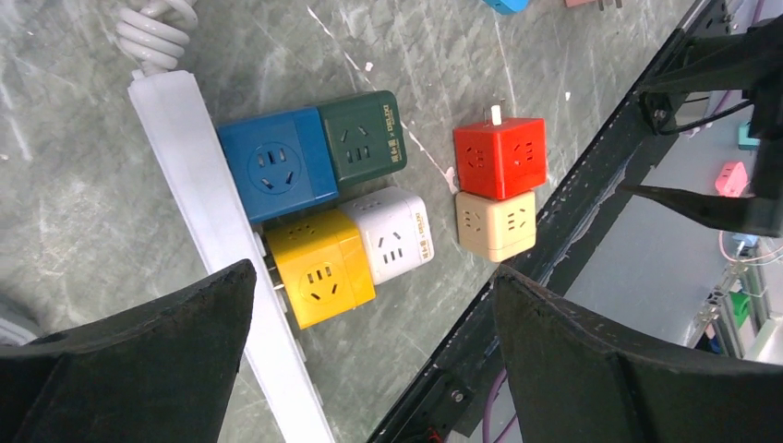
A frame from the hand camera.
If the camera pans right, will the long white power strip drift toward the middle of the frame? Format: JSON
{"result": "no"}

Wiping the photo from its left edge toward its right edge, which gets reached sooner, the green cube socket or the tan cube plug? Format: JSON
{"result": "the green cube socket"}

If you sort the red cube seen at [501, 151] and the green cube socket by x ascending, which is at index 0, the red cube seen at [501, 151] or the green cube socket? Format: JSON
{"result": "the green cube socket"}

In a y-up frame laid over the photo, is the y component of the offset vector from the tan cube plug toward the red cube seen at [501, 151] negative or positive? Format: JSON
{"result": "positive"}

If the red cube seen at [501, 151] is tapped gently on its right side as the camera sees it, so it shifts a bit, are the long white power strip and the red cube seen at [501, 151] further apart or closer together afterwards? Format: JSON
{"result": "closer together"}

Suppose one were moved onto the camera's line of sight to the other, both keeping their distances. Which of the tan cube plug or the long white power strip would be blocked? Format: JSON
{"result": "the tan cube plug"}

